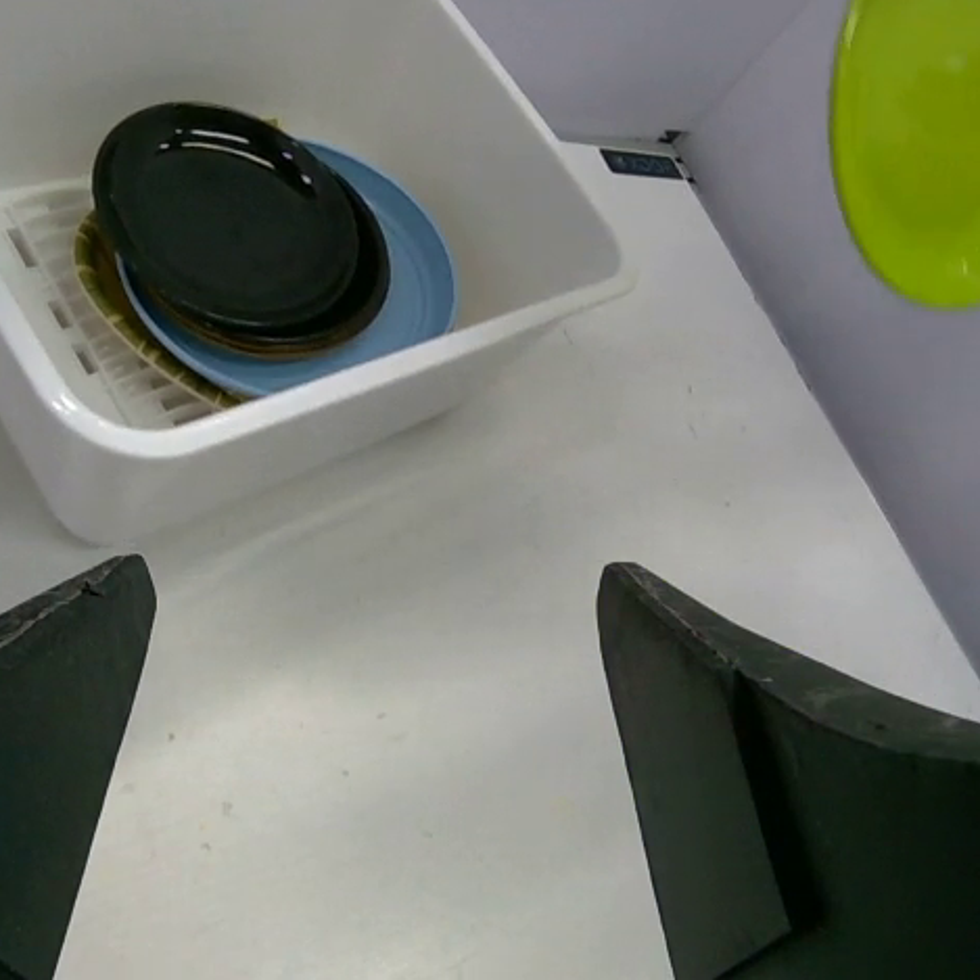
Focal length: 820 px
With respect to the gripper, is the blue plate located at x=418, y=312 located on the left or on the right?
right
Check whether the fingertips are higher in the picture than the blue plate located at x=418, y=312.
no
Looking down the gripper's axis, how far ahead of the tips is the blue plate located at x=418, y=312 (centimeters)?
31.9 centimeters
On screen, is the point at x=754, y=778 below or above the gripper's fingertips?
below
